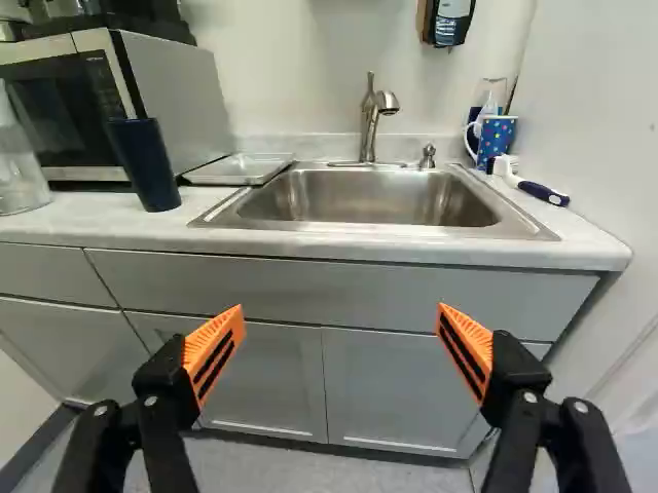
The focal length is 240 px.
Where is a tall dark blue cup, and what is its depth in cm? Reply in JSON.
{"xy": [145, 166], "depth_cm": 42.2}
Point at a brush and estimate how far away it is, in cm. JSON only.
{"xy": [542, 192], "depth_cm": 47.8}
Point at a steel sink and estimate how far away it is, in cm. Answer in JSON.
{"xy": [365, 196], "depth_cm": 74.7}
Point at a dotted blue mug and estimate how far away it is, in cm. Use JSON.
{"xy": [497, 139], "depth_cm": 62.4}
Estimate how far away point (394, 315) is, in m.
0.42
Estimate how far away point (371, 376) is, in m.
0.51
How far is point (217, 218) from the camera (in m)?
0.44
